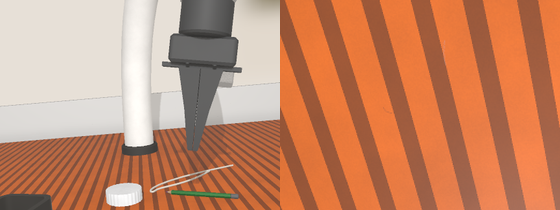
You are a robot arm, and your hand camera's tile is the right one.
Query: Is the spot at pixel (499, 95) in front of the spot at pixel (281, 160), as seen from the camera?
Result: yes
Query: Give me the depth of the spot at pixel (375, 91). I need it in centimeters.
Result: I'd say 19.6 cm.
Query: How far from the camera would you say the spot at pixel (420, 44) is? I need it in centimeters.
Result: Somewhere near 18.1 cm.
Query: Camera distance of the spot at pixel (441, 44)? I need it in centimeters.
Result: Close to 17.8 cm.
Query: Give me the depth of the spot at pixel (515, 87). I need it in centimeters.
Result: Roughly 17.8 cm from the viewpoint.
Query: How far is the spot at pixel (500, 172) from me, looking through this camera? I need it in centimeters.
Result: Estimated at 19.7 cm.
